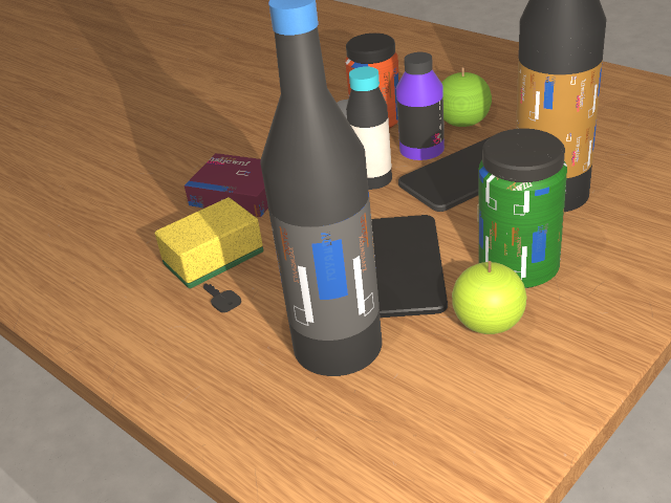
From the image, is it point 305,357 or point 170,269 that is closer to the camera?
point 305,357

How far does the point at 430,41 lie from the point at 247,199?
471mm

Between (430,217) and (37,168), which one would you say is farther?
(37,168)

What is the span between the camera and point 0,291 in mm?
824

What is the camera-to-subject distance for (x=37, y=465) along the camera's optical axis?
6.147ft

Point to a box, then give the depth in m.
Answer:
[229, 183], 0.891 m

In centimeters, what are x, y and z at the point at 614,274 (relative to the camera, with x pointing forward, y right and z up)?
(75.3, 25.2, -2.0)

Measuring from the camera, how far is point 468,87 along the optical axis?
95.5 cm

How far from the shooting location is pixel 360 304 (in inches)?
25.60

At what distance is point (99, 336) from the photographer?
0.754m

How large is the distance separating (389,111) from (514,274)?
1.187 ft

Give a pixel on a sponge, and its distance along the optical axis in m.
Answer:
(209, 242), 0.786 m

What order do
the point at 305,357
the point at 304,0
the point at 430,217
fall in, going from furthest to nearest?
1. the point at 430,217
2. the point at 305,357
3. the point at 304,0

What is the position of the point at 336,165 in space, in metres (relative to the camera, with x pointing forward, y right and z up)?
(0.575, 0.000, 0.059)

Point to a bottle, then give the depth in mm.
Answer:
(370, 124), 858 mm

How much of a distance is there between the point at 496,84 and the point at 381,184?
27.3cm

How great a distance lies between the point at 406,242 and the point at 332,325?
0.604ft

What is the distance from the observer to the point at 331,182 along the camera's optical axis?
57.7 cm

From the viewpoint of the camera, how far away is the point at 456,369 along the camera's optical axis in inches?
26.69

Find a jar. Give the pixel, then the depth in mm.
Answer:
(522, 203), 688 mm

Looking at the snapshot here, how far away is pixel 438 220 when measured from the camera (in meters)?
0.847
